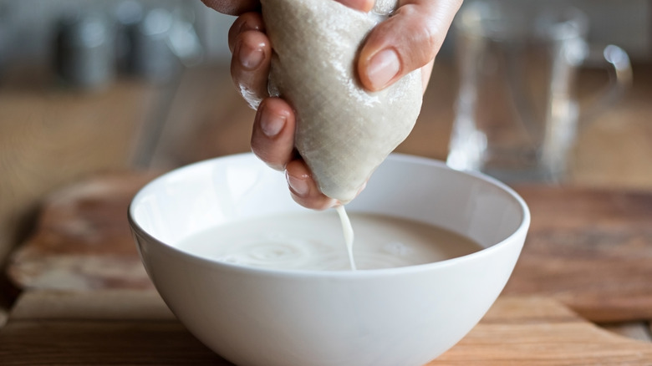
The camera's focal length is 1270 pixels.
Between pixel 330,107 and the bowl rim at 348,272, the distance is 9.5 cm.
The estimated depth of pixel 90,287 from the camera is 88.4 cm.
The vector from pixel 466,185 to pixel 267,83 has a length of 18.7 cm.
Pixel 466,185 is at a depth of 84.1 cm.
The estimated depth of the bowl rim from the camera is 65.9 cm.
